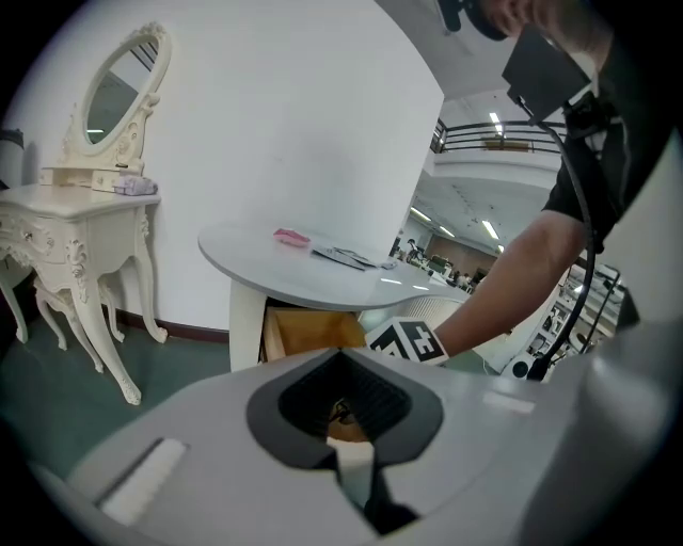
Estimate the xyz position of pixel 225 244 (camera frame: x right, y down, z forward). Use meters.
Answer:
(-0.202, -0.050, 0.249)

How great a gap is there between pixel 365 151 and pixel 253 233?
2.233 ft

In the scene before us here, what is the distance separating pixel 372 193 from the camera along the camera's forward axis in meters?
0.803

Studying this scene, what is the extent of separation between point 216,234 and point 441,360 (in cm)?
42.8

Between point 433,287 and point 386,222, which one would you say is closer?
point 433,287

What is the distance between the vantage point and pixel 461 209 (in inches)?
138.57

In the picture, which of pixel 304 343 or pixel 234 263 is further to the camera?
pixel 304 343

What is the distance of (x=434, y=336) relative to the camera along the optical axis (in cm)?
17.2

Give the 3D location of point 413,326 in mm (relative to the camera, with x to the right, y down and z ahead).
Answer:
(86, 63, 174)

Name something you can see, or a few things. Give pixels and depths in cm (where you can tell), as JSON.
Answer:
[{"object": "drawer", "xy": [311, 332], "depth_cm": 42.0}, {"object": "white ornate dressing table", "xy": [80, 214]}, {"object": "round table", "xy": [321, 280], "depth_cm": 25.7}]

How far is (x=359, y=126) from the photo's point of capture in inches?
24.32

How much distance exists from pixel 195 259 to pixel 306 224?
548 mm

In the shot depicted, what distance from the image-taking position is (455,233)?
5150 millimetres

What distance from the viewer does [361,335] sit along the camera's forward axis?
1.252 ft

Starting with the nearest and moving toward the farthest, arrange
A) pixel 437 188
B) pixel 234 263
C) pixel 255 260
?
pixel 234 263, pixel 255 260, pixel 437 188

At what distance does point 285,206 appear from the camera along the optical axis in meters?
0.665

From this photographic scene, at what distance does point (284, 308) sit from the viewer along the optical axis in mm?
356

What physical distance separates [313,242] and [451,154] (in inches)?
128.87
